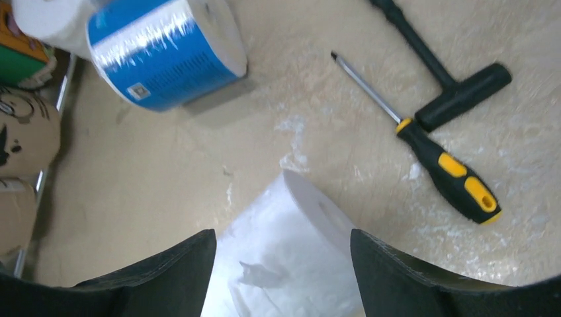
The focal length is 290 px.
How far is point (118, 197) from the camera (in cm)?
36.5
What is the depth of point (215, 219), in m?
0.318
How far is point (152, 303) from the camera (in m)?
0.076
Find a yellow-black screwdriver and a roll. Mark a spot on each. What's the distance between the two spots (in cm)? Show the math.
Yellow-black screwdriver: at (462, 188), depth ≈ 21.7 cm
Roll: at (166, 47), depth ≈ 23.1 cm
Offset in the image plane ≈ 25.7 cm
Depth offset = 23.1 − 21.7 = 1.4 cm
Straight-line distance = √(offset in the image plane² + depth offset²) = √(25.7² + 1.4²) = 25.7 cm
